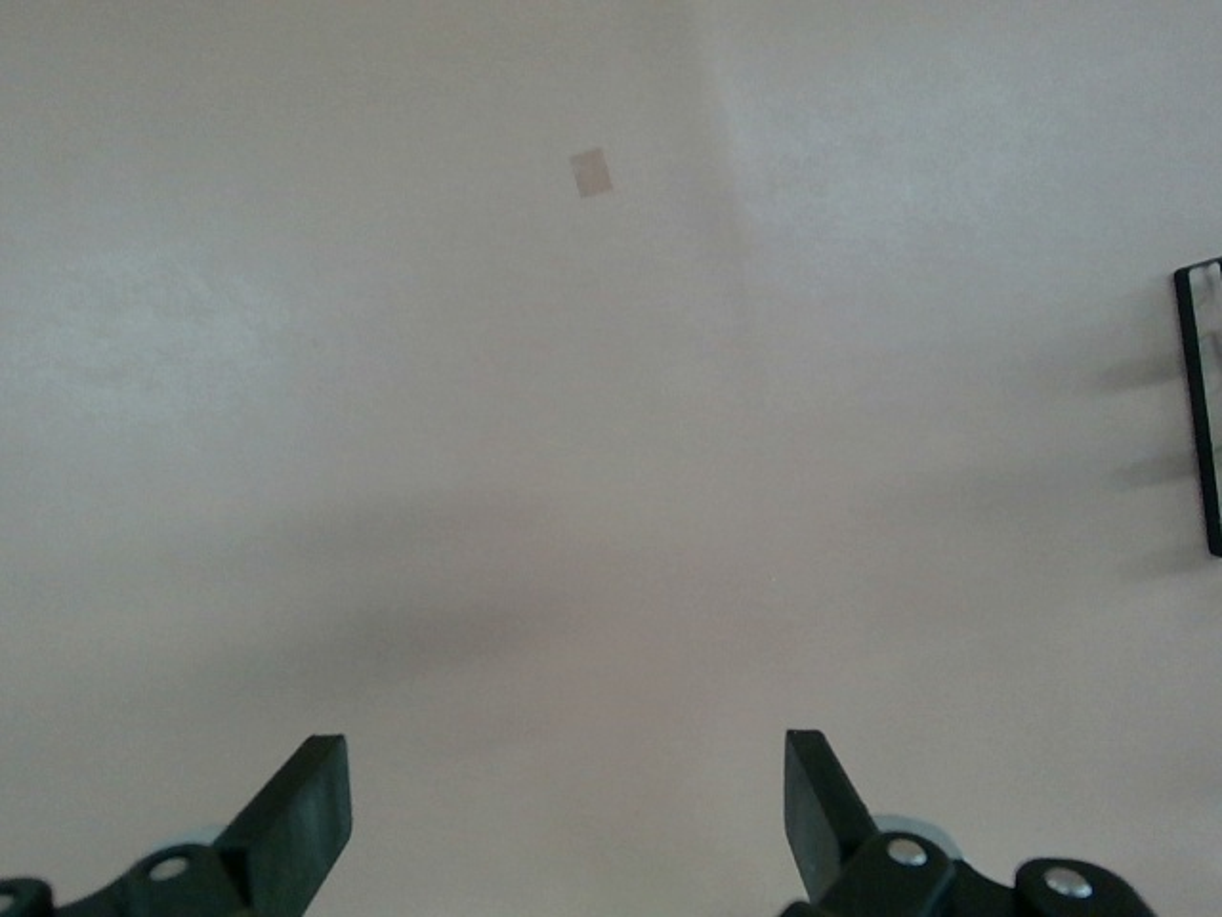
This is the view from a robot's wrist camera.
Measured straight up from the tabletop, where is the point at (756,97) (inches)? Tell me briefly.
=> Its height is 0.0 in.
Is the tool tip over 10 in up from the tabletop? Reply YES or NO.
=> YES.
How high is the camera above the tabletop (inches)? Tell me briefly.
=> It's 21.5 in up.
